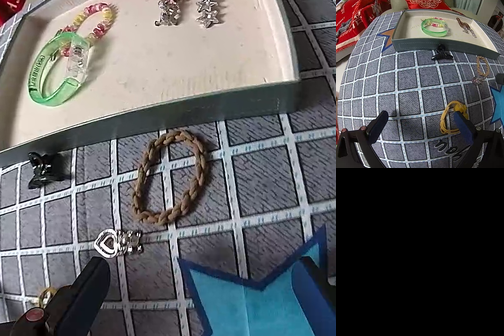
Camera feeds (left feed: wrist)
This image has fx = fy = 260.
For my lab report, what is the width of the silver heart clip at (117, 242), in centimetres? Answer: approximately 1.8 cm
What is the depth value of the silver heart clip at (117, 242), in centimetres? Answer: approximately 16.5 cm
